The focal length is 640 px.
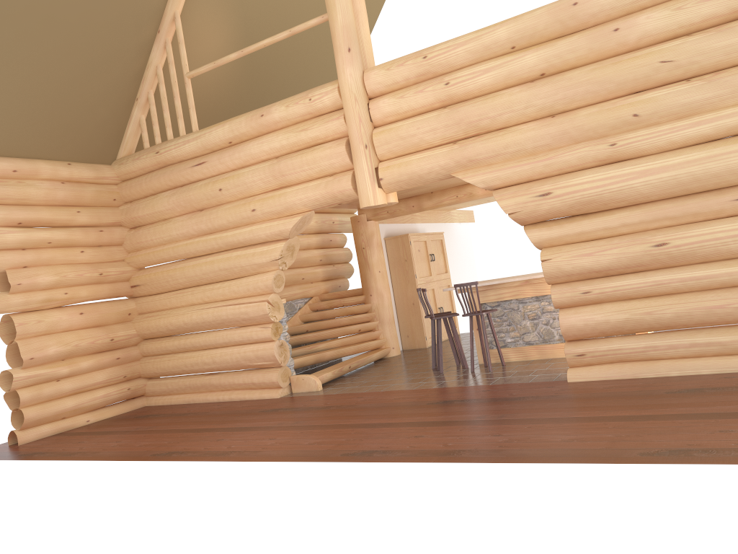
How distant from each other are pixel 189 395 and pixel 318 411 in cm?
356

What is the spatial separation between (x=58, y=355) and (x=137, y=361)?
1.59m

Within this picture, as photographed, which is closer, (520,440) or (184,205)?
(520,440)

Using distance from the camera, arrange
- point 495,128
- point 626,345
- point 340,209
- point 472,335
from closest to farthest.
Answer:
point 626,345
point 495,128
point 472,335
point 340,209

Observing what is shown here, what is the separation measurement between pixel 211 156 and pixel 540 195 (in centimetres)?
548

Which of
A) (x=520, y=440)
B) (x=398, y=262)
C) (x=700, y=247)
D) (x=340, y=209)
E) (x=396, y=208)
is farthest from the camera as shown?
(x=340, y=209)

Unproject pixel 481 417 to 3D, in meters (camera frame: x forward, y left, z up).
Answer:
(6.63, -1.17, -1.45)

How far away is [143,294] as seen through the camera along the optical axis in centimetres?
1164

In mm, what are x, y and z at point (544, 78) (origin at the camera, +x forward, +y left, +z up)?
(7744, -2126, 2406)

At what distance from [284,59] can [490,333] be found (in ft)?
24.9

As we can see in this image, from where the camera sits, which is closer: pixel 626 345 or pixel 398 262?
pixel 626 345

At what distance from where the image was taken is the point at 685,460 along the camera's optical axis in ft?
14.6

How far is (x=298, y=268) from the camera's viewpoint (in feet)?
42.4

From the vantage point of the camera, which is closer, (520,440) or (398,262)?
(520,440)

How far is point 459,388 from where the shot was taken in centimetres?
836

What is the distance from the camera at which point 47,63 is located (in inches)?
380

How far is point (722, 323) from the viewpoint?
22.7 feet

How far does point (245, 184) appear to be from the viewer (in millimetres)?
10023

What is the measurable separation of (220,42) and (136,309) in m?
5.22

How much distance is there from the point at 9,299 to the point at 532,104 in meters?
8.04

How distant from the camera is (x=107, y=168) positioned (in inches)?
451

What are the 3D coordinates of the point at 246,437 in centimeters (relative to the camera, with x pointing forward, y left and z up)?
(750, 143, -188)

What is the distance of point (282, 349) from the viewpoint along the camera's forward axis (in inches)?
399
